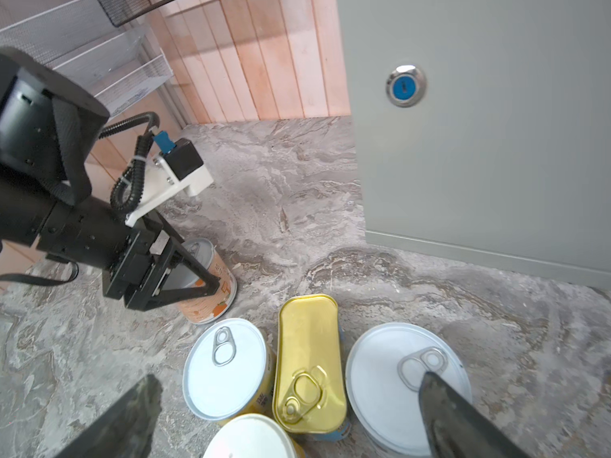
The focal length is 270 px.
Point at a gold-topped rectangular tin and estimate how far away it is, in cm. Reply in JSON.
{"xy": [310, 395], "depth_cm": 20.0}
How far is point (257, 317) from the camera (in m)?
0.314
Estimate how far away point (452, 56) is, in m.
0.166
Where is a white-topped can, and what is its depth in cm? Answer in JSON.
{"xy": [395, 350], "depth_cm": 19.0}
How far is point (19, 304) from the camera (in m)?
0.483
